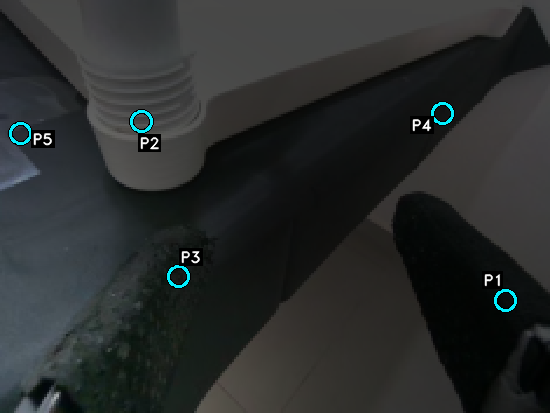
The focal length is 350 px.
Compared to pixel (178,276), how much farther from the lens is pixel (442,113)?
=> 12.6 in
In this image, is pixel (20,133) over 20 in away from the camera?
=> Nope
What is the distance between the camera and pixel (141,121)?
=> 6.1 in
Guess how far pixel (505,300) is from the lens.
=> 2.4 in
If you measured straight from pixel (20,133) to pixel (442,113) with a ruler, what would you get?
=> 15.7 in
